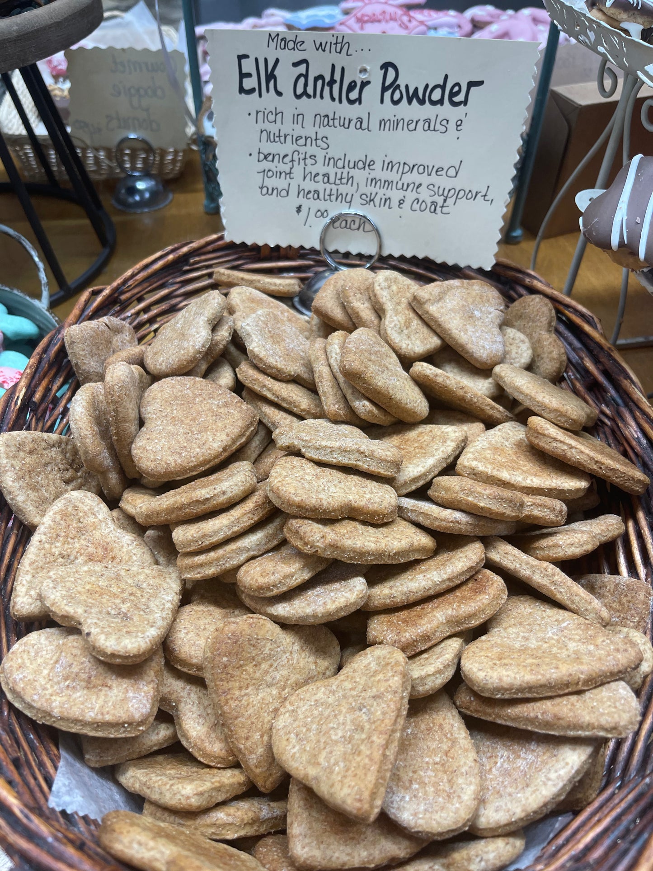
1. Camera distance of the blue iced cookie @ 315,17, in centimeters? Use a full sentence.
The camera is separated from the blue iced cookie @ 315,17 by 58.2 centimeters.
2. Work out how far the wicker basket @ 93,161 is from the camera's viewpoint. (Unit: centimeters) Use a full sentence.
The wicker basket @ 93,161 lies at roughly 61.0 centimeters from the camera.
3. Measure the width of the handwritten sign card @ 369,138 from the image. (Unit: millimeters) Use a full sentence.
For the handwritten sign card @ 369,138, the width is 151 millimeters.
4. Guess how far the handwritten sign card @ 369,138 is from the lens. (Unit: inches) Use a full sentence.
The handwritten sign card @ 369,138 lies at roughly 15.7 inches from the camera.
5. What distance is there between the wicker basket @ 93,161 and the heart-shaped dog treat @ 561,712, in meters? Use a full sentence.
A straight line from the wicker basket @ 93,161 to the heart-shaped dog treat @ 561,712 would be 0.517 meters long.
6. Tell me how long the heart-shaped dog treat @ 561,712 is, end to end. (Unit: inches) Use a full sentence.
Based on the photo, the length of the heart-shaped dog treat @ 561,712 is estimated at 2.6 inches.
